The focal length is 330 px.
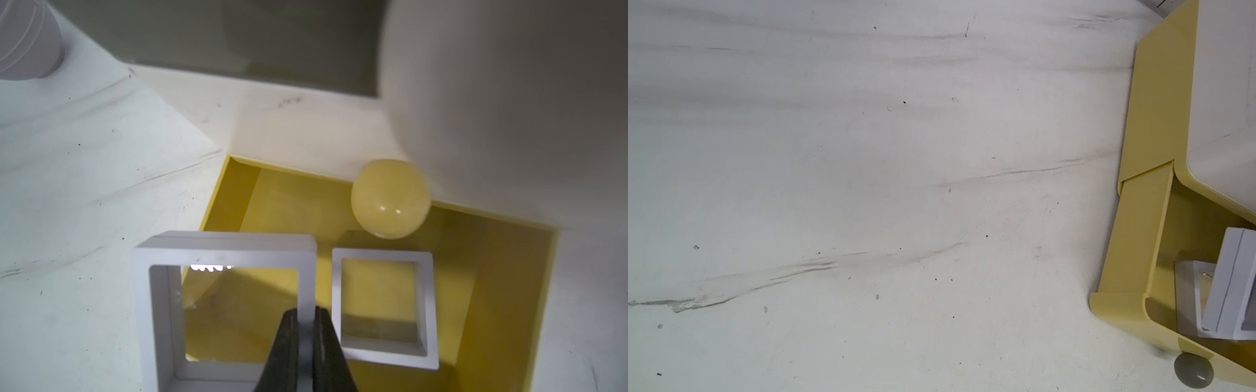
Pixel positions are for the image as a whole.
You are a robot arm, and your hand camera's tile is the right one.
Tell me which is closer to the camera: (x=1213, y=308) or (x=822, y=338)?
(x=822, y=338)

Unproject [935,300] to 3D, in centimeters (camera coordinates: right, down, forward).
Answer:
(-0.4, 7.6, 24.8)

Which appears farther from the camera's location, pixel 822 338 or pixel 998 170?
pixel 998 170

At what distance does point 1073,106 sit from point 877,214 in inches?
8.93

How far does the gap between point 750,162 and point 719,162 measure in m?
0.02

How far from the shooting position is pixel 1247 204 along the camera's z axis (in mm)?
273

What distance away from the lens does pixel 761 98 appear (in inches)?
9.54

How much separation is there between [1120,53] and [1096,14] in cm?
4.9

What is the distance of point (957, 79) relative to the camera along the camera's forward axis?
0.30 m

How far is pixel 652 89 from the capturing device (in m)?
0.22

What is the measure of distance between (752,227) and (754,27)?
0.449ft

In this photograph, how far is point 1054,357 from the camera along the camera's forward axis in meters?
0.27

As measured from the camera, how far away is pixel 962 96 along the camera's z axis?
0.30 metres

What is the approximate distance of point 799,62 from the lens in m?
0.26

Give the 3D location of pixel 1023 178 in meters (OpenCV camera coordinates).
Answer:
(0.074, -0.013, 0.303)

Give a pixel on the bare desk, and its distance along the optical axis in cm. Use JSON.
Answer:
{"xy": [816, 188], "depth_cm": 23.9}

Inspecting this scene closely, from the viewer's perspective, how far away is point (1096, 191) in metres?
0.33

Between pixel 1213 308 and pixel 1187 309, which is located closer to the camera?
pixel 1213 308
